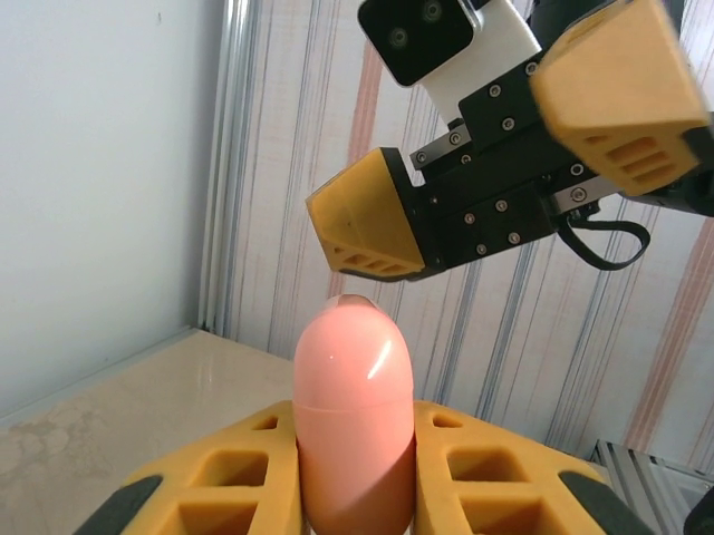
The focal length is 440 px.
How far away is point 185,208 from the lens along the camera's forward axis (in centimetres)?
83.6

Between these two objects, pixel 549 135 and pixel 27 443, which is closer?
pixel 549 135

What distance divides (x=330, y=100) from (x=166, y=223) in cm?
37.2

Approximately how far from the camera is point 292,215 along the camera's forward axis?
2.591 feet

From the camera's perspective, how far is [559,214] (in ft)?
0.605

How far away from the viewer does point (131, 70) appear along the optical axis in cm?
64.5

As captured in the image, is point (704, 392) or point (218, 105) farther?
point (218, 105)

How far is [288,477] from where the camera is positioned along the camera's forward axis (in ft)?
0.207

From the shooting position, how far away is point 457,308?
71.9cm

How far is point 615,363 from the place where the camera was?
2.143ft

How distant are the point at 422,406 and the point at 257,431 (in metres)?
0.032

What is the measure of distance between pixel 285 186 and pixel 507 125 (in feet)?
2.096

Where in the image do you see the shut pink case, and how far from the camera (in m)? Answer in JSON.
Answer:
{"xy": [353, 414], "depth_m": 0.068}

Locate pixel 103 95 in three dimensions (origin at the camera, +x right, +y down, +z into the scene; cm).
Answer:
(-35.5, -24.1, 61.3)

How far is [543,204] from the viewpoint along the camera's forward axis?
17.9cm

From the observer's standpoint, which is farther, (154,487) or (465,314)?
(465,314)

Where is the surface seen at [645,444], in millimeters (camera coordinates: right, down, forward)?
(448, 275, 658)

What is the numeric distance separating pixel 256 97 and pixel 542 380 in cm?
68.3
